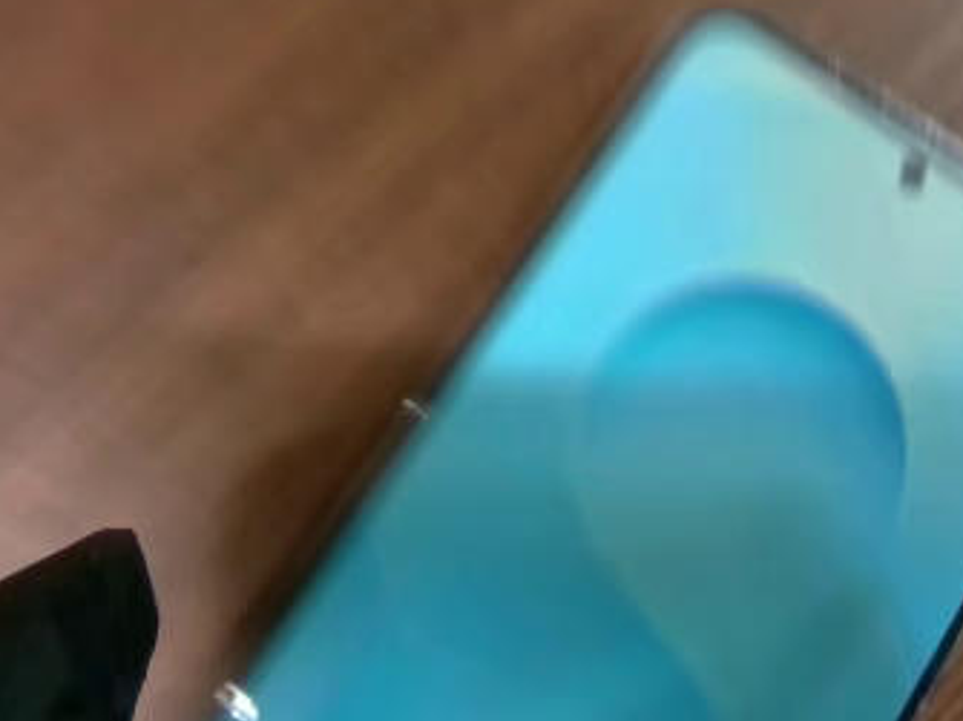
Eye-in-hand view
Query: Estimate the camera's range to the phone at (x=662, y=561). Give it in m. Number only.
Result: 0.118
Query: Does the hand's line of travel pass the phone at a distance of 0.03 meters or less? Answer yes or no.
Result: Yes
